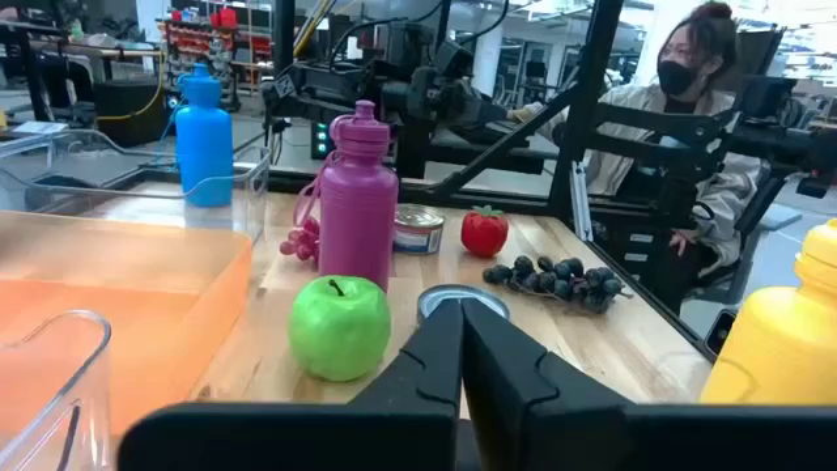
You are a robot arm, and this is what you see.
If you crop this photo from the top edge downward, is the glossy green apple the last of the two to be cut away, compared with the purple bottle @ (358, 183)? Format: JSON
Answer: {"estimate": "yes"}
If the image gets a direction arrow showing which way the glossy green apple must move to reach the gripper, does it point right or left? Format: JSON
Answer: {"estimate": "right"}
